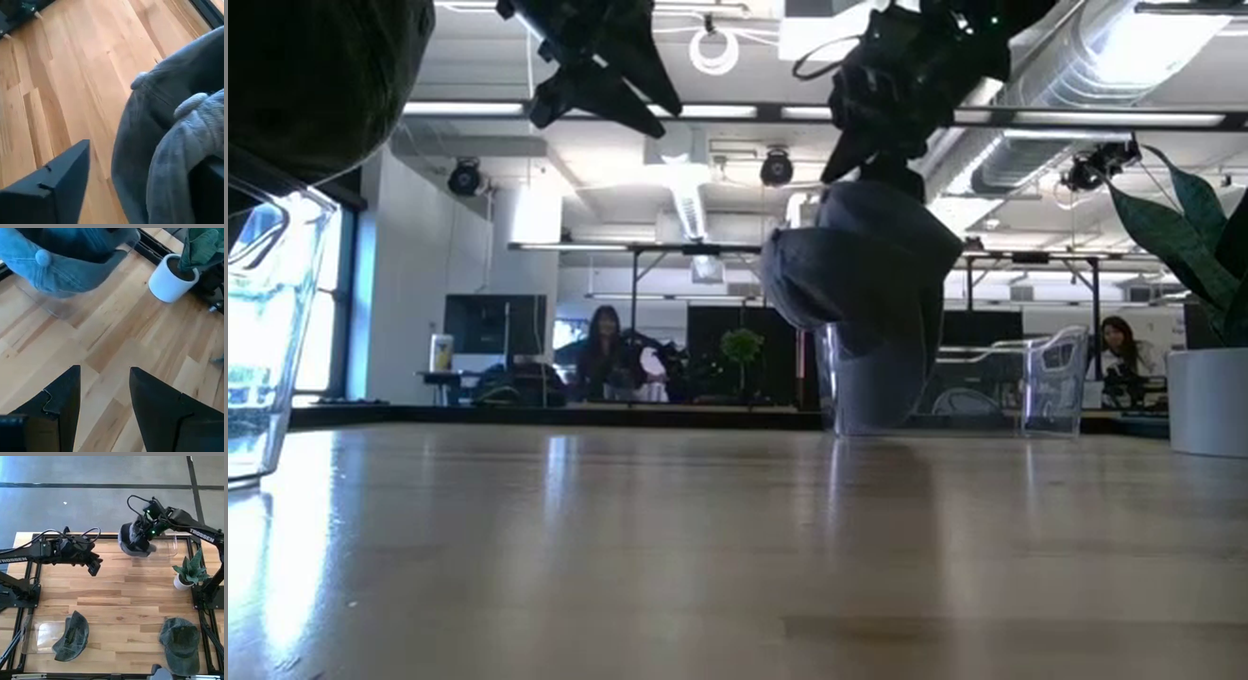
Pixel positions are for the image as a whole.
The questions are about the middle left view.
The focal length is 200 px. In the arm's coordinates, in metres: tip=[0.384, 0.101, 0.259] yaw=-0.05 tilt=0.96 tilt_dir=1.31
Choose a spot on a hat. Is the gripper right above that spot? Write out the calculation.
Hat: at (59, 259)
Where the gripper would land: (52, 440)
Offset right in the picture ≈ -0.035 m, ignoring height (the point only appears right of the landing spot because of the viewpoint)
Offset up in the picture ≈ 0.158 m
Picture right, in the arm's axes = (cos(yaw), sin(yaw)) = (cos(-0.05), sin(-0.05)) = (0.999, -0.050)
Picture up, in the arm's axes = (-sin(yaw), cos(yaw)) = (0.050, 0.999)
Move = offset right × picture right + offset up × picture up = -0.035 × (0.999, -0.050) + 0.158 × (0.050, 0.999) = (-0.027, 0.160) m
Target = tip + move = (0.384, 0.101) + (-0.027, 0.160) = (0.357, 0.261) m
Distance to move = √((-0.027)² + 0.160²) = 0.162 m
Lined up (within 0.02 m)? 0.162 ≥ 0.02, so no
